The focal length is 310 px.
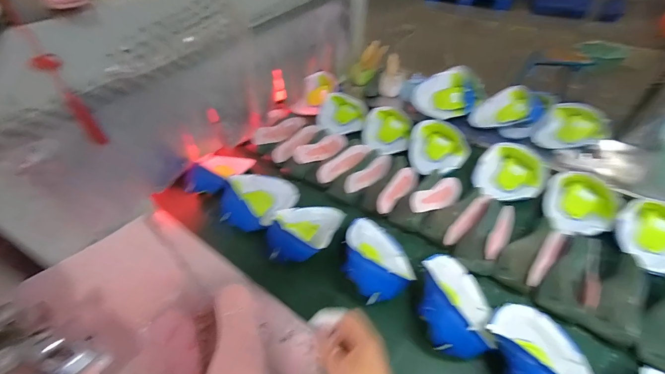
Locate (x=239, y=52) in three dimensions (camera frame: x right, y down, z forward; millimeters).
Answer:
(-250, -364, 832)

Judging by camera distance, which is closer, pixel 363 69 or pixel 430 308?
pixel 430 308

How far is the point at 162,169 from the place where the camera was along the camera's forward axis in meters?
0.78

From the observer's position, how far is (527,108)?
40.20 inches

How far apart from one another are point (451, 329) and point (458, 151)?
0.61m

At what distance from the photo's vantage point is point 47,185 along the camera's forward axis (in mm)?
578

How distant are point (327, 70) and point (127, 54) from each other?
0.74m

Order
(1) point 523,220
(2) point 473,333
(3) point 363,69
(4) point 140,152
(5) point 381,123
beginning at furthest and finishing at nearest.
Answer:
1. (3) point 363,69
2. (5) point 381,123
3. (1) point 523,220
4. (4) point 140,152
5. (2) point 473,333

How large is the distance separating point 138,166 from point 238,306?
1.431ft

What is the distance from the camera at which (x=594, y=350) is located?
1.919ft

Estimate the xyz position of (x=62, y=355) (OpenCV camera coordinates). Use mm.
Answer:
(-361, 226, 412)

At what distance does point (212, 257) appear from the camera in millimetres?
664

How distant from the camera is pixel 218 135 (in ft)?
2.93

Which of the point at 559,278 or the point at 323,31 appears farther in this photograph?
the point at 323,31

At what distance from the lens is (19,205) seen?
55.9 cm

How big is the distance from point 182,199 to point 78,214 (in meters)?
0.24

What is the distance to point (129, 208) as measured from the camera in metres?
0.74

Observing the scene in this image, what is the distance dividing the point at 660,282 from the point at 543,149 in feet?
1.53

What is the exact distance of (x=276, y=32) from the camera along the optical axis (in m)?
0.93

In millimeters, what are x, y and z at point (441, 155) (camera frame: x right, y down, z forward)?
(349, -101, 987)

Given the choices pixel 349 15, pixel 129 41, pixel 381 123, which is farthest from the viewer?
pixel 349 15

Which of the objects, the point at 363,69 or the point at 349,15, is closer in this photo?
the point at 349,15

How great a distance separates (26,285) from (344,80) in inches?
44.42
